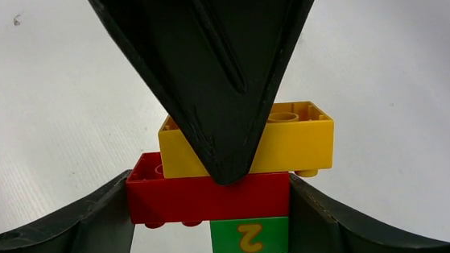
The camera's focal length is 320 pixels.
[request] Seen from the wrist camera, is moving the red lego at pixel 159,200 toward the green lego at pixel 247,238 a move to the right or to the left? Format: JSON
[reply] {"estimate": "right"}
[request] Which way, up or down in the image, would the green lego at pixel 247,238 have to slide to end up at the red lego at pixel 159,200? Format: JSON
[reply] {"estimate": "up"}
